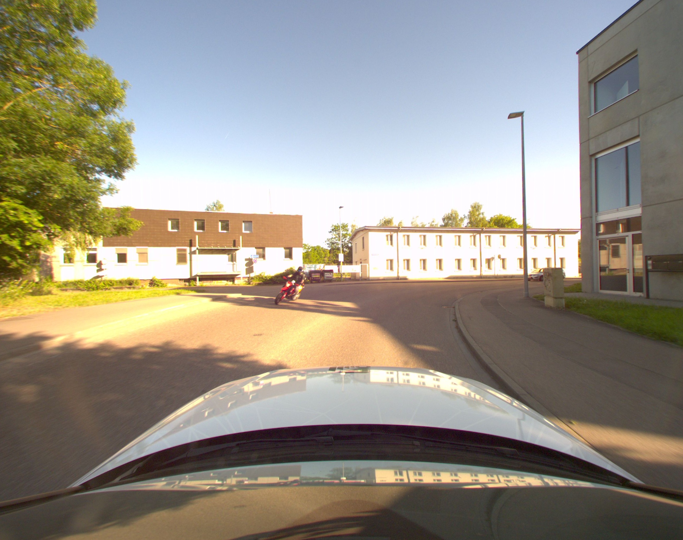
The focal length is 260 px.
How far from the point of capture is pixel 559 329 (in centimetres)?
602

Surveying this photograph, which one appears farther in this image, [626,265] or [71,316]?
[626,265]

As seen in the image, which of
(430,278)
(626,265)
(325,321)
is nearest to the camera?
(325,321)

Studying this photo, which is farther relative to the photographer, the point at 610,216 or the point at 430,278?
the point at 430,278

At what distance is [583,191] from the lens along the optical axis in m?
12.0

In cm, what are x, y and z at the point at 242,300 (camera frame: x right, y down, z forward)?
(-507, 152, 1249)

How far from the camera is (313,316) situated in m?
8.29

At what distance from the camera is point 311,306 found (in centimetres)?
1071

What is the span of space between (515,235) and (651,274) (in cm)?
2751

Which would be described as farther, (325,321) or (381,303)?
(381,303)

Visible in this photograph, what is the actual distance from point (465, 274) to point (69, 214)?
3519 cm

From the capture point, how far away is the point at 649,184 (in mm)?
9655

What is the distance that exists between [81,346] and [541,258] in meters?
43.8

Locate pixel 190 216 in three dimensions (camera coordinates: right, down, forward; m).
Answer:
(-15.76, -5.21, 25.89)

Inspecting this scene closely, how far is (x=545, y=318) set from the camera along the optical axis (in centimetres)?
727

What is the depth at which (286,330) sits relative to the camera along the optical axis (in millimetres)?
6328

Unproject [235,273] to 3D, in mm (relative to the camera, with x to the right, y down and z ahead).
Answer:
(-11307, 482, 26092)

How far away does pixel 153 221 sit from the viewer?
2503 cm

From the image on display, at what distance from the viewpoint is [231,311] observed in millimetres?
9247

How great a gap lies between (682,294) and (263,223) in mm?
28557

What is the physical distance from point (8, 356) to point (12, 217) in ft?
20.8

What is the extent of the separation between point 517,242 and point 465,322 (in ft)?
111

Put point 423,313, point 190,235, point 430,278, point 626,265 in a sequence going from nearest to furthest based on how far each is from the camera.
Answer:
point 423,313
point 626,265
point 190,235
point 430,278
